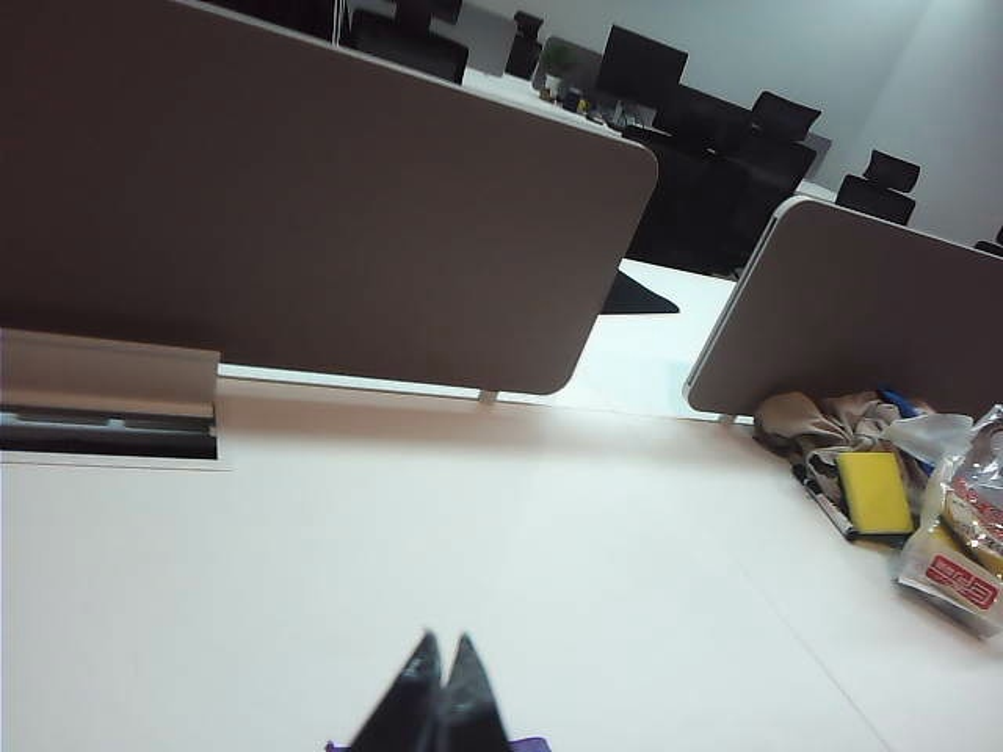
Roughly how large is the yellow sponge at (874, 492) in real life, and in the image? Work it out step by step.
True size ~ 10.3 cm
Edge pixels: (864, 452), (884, 533)
Apparent size = sqrt((884 - 864)**2 + (533 - 452)**2) = 83 px
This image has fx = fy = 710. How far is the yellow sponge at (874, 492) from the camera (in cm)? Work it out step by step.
Distance from the camera = focal length * true size / apparent size = 710 * 10.3 / 83 = 88.1 cm
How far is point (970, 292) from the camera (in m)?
1.04
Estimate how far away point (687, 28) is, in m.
4.84
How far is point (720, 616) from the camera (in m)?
0.68
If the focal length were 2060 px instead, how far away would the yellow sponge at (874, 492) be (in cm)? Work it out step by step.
Distance from the camera = focal length * true size / apparent size = 2060 * 10.3 / 83 = 255.6 cm
